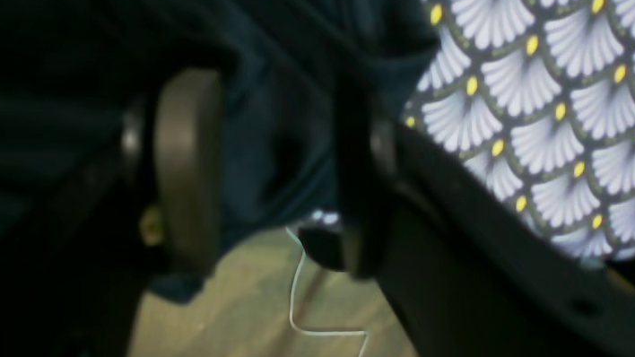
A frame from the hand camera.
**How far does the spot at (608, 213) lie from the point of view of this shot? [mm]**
222mm

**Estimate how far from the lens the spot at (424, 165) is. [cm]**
8.5cm

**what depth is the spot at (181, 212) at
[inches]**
3.4in

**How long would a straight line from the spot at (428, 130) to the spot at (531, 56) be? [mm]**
45mm

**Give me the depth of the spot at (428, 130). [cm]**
18.6cm

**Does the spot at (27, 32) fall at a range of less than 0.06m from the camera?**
no

